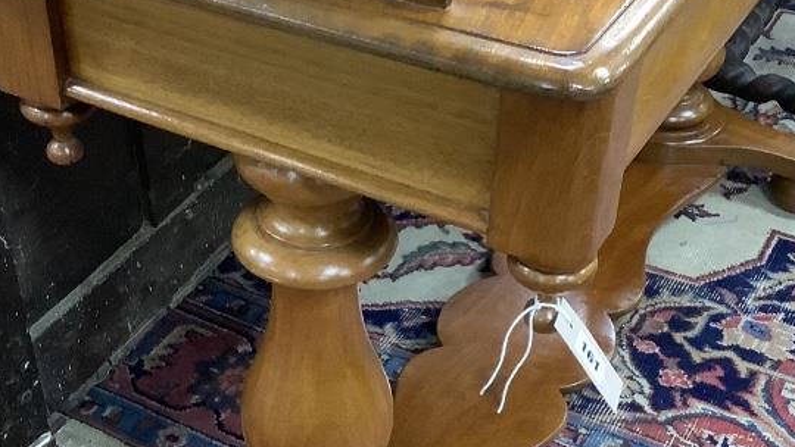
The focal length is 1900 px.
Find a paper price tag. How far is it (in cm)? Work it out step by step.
Location: (588, 355)
Opposite edges: (557, 303), (619, 409)
Apparent size = sqrt((619 - 557)**2 + (409 - 303)**2) = 123 px
Real size ~ 8.8 cm
Distance from the camera = focal length * real size / apparent size = 1900 * 8.8 / 123 = 135.9 cm
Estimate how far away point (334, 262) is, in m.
1.317
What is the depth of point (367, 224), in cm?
133.5
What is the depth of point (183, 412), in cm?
187.8
